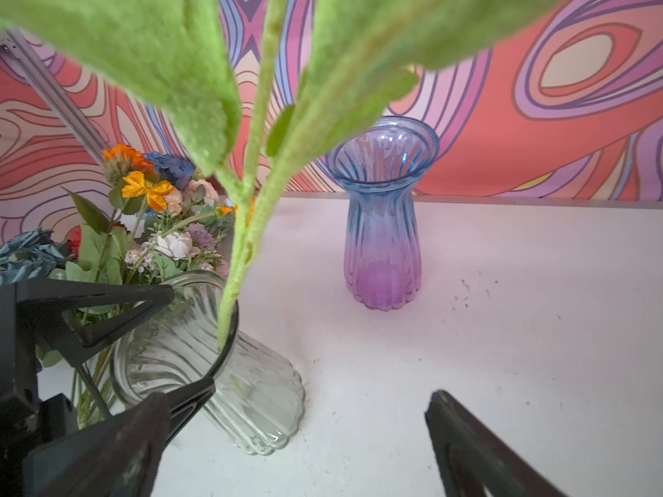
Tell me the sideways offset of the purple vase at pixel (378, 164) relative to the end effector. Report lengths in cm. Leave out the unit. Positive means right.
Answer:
+9.0
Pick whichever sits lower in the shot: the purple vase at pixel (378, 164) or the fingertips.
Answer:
The fingertips
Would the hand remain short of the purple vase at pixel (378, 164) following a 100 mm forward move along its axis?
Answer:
Yes
